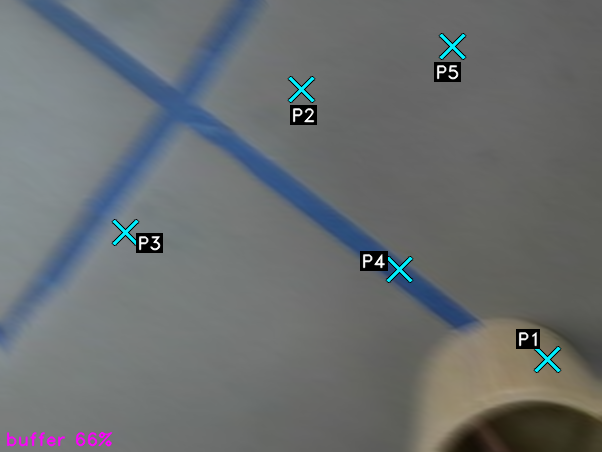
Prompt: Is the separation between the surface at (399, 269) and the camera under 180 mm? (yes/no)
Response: No.

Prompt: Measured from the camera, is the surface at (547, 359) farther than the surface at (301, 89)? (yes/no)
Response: No.

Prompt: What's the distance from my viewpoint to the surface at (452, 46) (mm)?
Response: That's 372 mm.

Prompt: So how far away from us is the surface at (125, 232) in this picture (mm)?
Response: About 403 mm.

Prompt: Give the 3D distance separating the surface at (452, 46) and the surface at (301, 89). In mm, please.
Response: That's roughly 69 mm.

